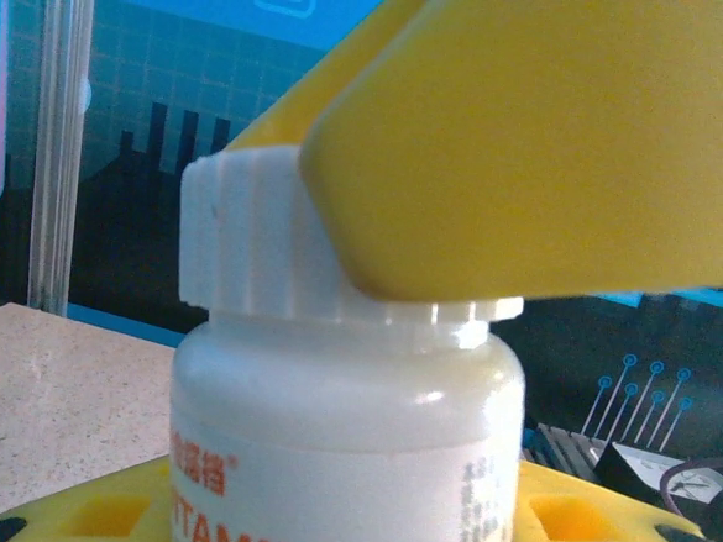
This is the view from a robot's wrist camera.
If you crop this photo a little at a time from the top edge, which of the white vitamin bottle near (339, 432) or the ribbed white cap near (246, 236) gets cut off first? the ribbed white cap
If the goal is to get the ribbed white cap near (246, 236) nearer the photo's vertical midline, should I tap its right or left side? left
With y measured downward from the top of the image, whose center has the lower y number, the ribbed white cap near (246, 236) or the white vitamin bottle near (339, 432)? the ribbed white cap
If the ribbed white cap near (246, 236) swapped spots with whatever lies at the centre of the frame, would the ribbed white cap near (246, 236) head right or left? right
